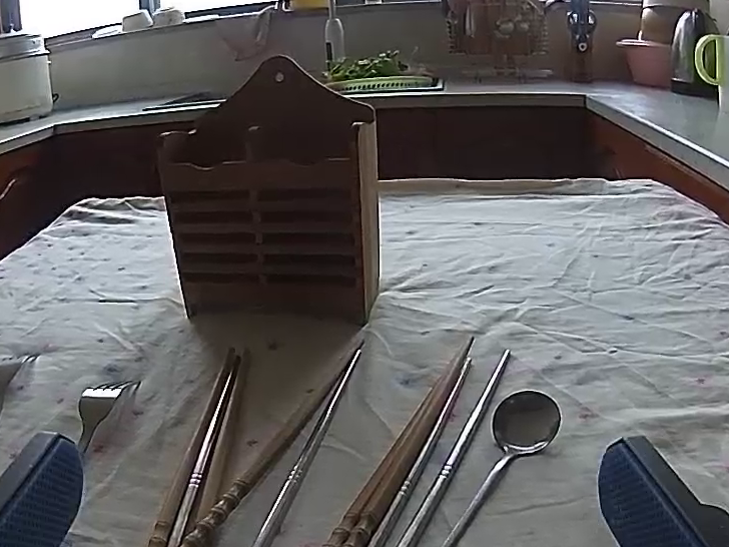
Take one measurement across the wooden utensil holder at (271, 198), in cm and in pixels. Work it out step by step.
True size ≈ 19.2 cm
Edges: (263, 60), (272, 312)
Size in pixels = √((272 − 263)² + (312 − 60)²) = 252 px
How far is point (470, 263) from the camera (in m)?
0.519
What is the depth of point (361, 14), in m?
1.871
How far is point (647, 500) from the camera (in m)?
0.087
